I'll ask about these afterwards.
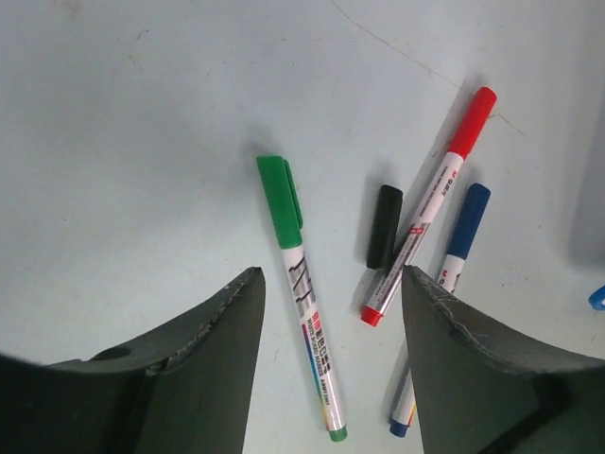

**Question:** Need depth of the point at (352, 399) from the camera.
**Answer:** Roughly 20.8 centimetres from the viewpoint.

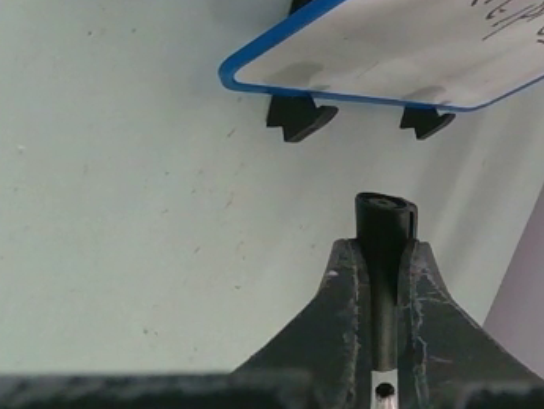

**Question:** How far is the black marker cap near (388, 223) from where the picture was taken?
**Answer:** Roughly 13.4 centimetres.

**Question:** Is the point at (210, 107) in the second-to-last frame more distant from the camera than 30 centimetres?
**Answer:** No.

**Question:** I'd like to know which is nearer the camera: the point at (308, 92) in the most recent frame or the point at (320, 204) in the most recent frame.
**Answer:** The point at (308, 92) in the most recent frame is in front.

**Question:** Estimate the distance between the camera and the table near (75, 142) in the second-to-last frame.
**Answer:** Roughly 16.3 centimetres from the viewpoint.

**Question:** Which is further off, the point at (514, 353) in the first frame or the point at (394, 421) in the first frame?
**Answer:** The point at (394, 421) in the first frame is more distant.

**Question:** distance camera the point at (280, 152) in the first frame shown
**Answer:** Looks like 18.9 centimetres.

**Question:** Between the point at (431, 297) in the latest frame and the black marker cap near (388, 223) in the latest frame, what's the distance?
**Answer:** I'd say 3.2 centimetres.

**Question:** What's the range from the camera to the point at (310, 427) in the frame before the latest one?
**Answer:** It's 20.1 centimetres away.

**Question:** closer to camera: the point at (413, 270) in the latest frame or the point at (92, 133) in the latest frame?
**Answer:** Closer: the point at (413, 270) in the latest frame

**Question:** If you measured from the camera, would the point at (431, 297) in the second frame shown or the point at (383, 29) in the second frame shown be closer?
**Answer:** Should be the point at (431, 297) in the second frame shown.

